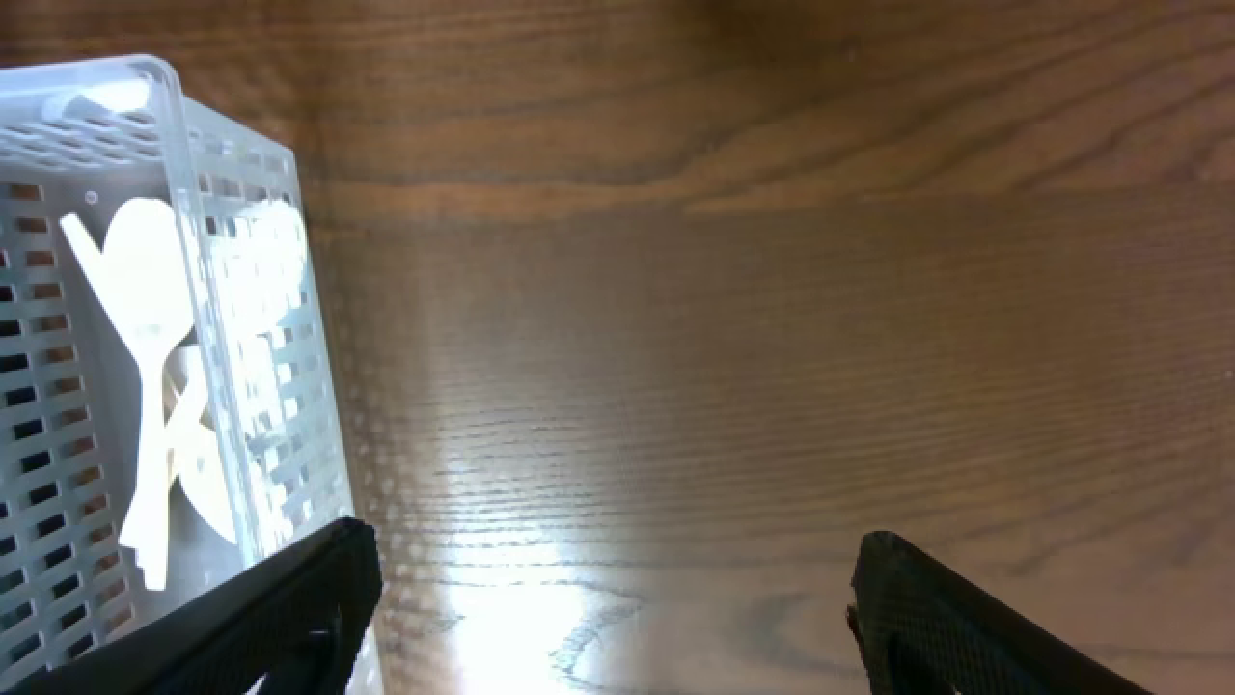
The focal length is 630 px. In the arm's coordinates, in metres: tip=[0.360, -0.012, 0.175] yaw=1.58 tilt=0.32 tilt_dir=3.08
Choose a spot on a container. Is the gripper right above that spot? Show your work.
Container: pixel (109, 141)
Going straight down, the gripper lands at: (604, 379)
Offset right in the image ~ -0.180 m
Offset up in the image ~ 0.095 m
Image right, in the arm's axes = (cos(yaw), sin(yaw)) = (cos(1.58), sin(1.58)) = (-0.009, 1.000)
Image up, in the arm's axes = (-sin(yaw), cos(yaw)) = (-1.000, -0.009)
Move = offset right * image right + offset up * image up = -0.180 * (-0.009, 1.000) + 0.095 * (-1.000, -0.009) = (-0.093, -0.181) m
Goal = tip + move = (0.360, -0.012) + (-0.093, -0.181) = (0.267, -0.193) m
Length of the move = sqrt((-0.093)**2 + (-0.181)**2) = 0.203 m
Lined up (within 0.02 m)? 0.203 >= 0.02, so no
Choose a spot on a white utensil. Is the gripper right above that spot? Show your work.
White utensil: pixel (136, 273)
Going straight down, the gripper lands at: (604, 379)
Offset right in the image ~ -0.192 m
Offset up in the image ~ 0.047 m
Image right, in the arm's axes = (cos(yaw), sin(yaw)) = (cos(1.58), sin(1.58)) = (-0.009, 1.000)
Image up, in the arm's axes = (-sin(yaw), cos(yaw)) = (-1.000, -0.009)
Move = offset right * image right + offset up * image up = -0.192 * (-0.009, 1.000) + 0.047 * (-1.000, -0.009) = (-0.045, -0.192) m
Goal = tip + move = (0.360, -0.012) + (-0.045, -0.192) = (0.315, -0.204) m
Length of the move = sqrt((-0.045)**2 + (-0.192)**2) = 0.197 m
Lined up (within 0.02 m)? 0.197 >= 0.02, so no
